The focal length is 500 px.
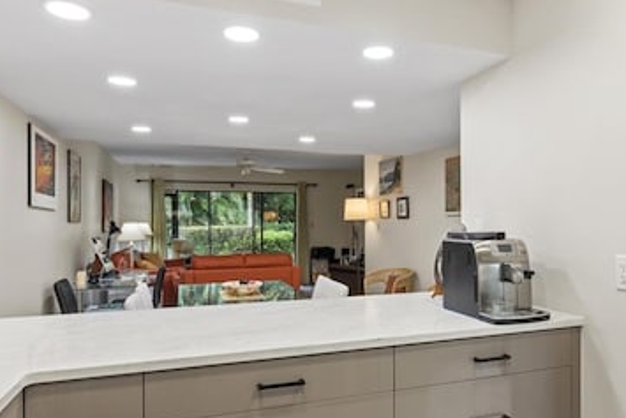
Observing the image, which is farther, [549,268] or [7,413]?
[549,268]

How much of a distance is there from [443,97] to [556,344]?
190cm

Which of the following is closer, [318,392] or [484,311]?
[318,392]

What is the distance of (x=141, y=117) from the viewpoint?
4.16 metres

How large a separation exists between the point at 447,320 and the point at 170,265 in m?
6.76

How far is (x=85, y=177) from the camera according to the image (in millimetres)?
6144

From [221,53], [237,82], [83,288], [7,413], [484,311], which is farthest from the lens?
[83,288]

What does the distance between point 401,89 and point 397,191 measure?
3.83 m

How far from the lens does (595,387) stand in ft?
6.05

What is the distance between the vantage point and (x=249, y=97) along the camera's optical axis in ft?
11.2

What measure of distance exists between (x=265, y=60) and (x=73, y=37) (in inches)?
33.1

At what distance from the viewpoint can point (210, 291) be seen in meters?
4.44

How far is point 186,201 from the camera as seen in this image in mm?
10501

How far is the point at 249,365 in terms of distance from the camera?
5.18ft

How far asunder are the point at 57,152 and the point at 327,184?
264 inches

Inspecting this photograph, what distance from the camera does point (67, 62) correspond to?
2.75 meters

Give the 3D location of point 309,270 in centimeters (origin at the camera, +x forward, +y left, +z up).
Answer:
(1050, 2, -130)

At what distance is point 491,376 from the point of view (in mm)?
1800

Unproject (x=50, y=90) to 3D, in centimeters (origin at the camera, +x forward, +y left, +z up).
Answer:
(331, 157, 72)

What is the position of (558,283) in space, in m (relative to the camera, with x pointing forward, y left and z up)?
(2.05, -1.07, -0.32)

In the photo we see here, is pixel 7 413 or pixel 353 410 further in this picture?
pixel 353 410

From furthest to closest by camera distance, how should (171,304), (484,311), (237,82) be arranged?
(171,304) > (237,82) > (484,311)

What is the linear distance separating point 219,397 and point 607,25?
1.92 metres
